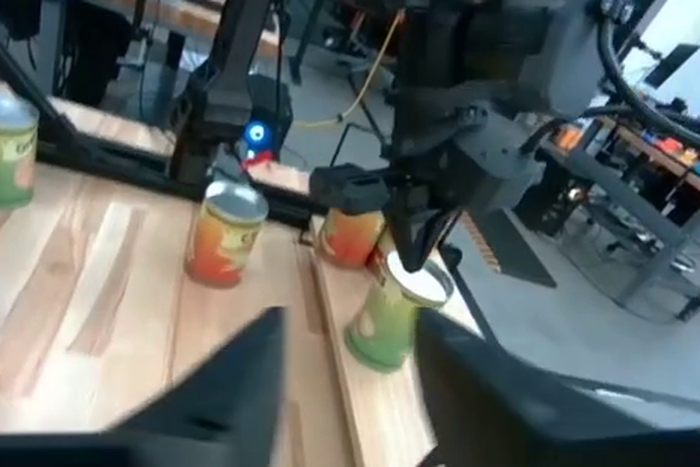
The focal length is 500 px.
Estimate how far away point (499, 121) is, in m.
0.34
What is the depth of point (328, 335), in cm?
54.9
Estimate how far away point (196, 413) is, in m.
0.06
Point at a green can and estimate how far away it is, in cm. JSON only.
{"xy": [405, 291], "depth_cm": 42.4}
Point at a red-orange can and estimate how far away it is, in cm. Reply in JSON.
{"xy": [350, 232], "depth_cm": 55.4}
